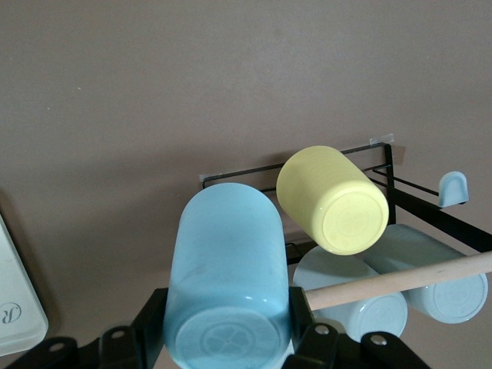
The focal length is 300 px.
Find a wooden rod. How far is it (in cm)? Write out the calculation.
Location: (328, 296)
Edge pixels: (398, 271), (402, 290)
Size in pixels = √((402 − 398)² + (290 − 271)²) = 19 px
Real size ≈ 1.3 cm
Distance = focal length × real size ÷ size in pixels = 300 × 1.3 ÷ 19 = 20.5 cm
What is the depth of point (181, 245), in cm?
15.6
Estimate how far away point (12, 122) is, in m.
0.32
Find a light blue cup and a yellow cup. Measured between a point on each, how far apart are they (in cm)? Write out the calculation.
Light blue cup: at (226, 318), depth ≈ 11.7 cm
Yellow cup: at (325, 192), depth ≈ 20.2 cm
Gap across the image ≈ 7.8 cm
Depth gap = 20.2 − 11.7 = 8.5 cm
Total distance = √(gap across the image² + depth gap²) = √(7.8² + 8.5²) = 11.5 cm
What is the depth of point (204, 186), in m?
0.35
